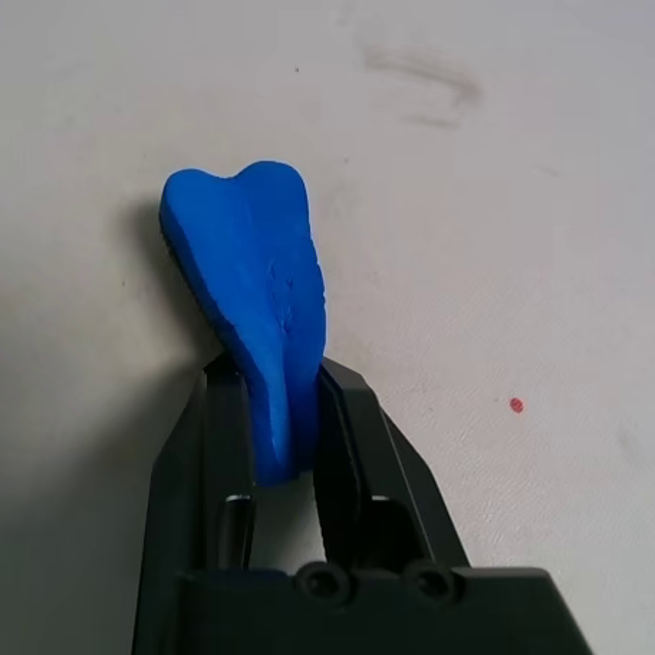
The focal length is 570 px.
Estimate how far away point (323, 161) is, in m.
0.172
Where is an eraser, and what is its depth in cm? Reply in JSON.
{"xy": [256, 295], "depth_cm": 12.5}
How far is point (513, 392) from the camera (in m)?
0.157
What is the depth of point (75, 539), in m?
0.132
